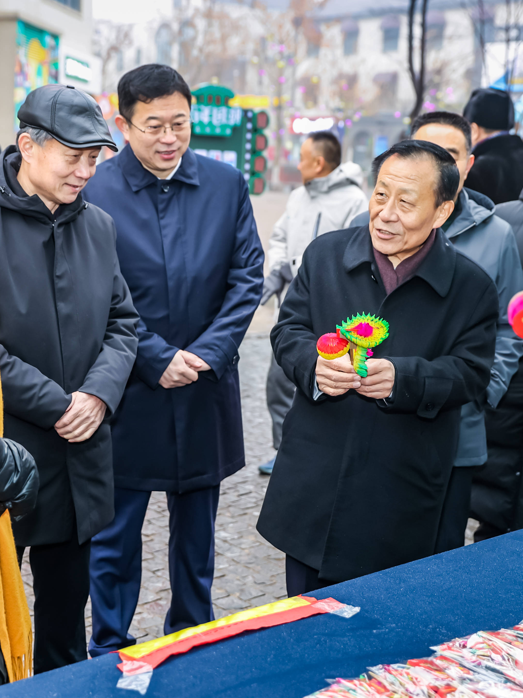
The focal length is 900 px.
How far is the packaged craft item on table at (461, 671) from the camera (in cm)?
174.0
